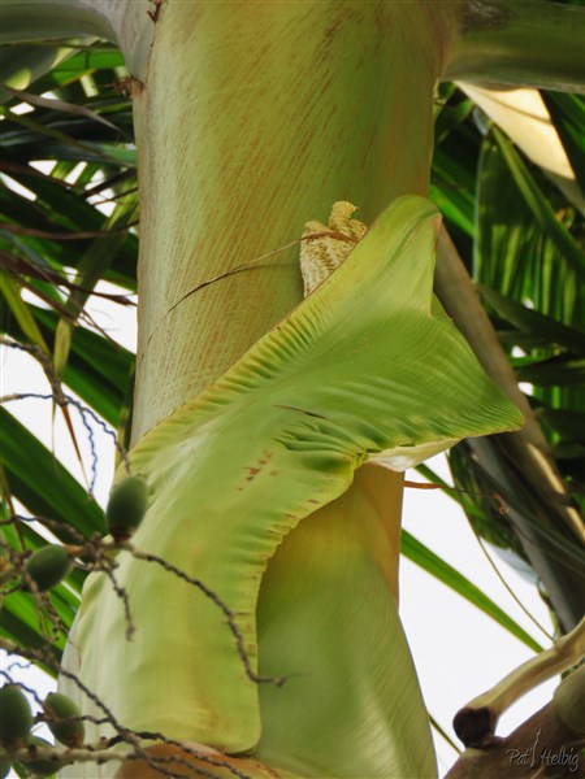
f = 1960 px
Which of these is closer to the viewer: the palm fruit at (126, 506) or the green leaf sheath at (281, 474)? The palm fruit is closest.
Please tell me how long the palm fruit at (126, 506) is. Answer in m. Somewhere around 0.04m.
